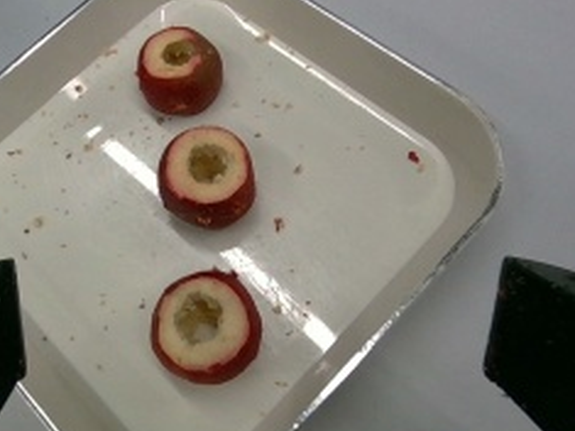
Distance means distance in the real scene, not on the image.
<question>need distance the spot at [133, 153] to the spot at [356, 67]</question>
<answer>About 8.0 centimeters.</answer>
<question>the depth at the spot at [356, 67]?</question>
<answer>About 18.5 centimeters.</answer>
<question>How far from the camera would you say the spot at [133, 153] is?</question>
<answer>18.0 centimeters.</answer>
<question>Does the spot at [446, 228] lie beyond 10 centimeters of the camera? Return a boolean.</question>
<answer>true</answer>
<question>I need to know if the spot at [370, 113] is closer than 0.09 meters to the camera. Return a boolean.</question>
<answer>false</answer>
